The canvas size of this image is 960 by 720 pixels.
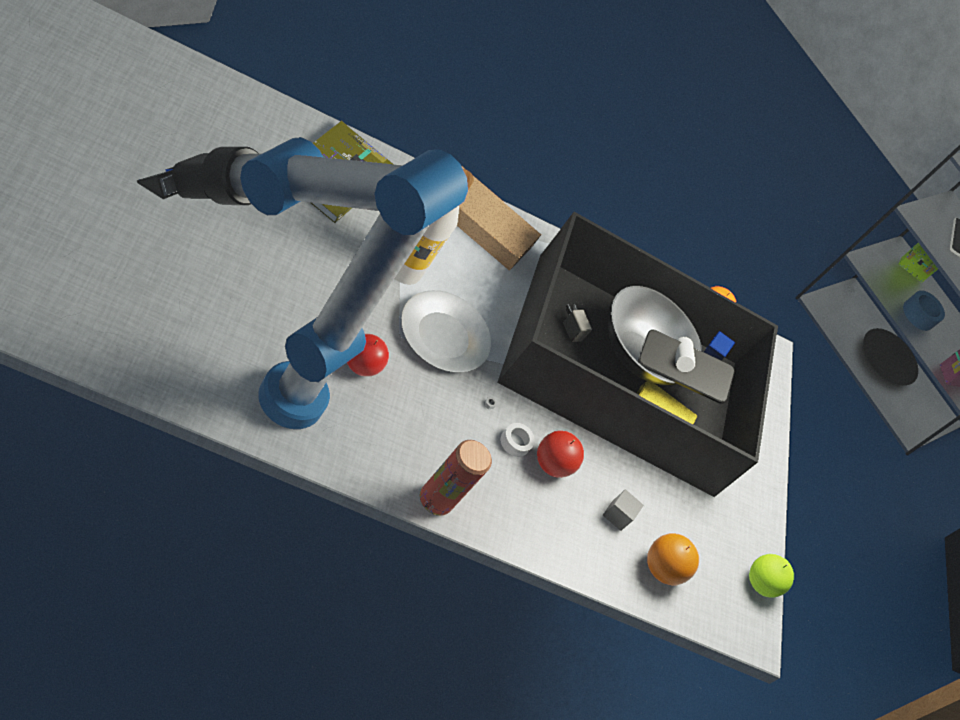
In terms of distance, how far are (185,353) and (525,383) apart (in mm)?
517

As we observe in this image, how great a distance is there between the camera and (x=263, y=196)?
153.1 centimetres

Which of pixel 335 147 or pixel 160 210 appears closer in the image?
pixel 160 210

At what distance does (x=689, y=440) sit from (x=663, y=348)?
0.546ft

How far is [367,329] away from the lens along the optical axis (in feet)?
6.244

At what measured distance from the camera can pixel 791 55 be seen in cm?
458.5

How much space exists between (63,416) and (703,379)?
1.343 meters

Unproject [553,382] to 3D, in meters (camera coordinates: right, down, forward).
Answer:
(0.112, 0.034, 1.922)

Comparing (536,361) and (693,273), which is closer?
(536,361)

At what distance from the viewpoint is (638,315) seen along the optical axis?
2.111 meters

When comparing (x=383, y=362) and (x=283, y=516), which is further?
(x=283, y=516)

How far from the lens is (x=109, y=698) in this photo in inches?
91.74

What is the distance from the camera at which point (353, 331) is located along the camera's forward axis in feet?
5.251

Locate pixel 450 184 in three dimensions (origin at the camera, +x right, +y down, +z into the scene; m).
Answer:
(-0.033, -0.195, 1.408)

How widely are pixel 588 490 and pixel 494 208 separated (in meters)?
0.509

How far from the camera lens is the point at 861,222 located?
4205mm

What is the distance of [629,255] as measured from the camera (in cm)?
209.3
